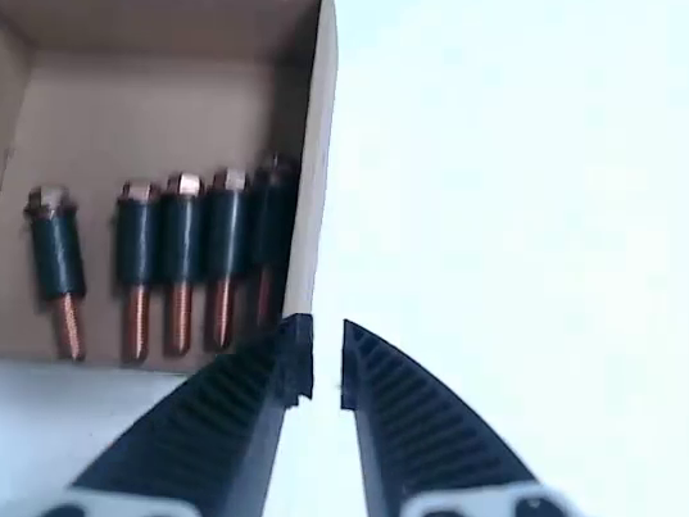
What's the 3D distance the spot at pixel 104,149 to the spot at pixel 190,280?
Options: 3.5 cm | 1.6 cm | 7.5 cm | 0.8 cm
7.5 cm
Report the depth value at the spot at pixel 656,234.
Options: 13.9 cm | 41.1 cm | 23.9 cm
23.9 cm
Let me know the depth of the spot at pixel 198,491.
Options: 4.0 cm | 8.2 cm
8.2 cm
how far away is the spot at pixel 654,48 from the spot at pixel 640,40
0.7 cm
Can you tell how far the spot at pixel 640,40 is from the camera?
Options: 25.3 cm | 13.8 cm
25.3 cm
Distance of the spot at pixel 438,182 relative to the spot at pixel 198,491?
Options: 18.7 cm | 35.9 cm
18.7 cm
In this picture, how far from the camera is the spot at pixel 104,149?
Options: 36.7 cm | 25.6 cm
25.6 cm
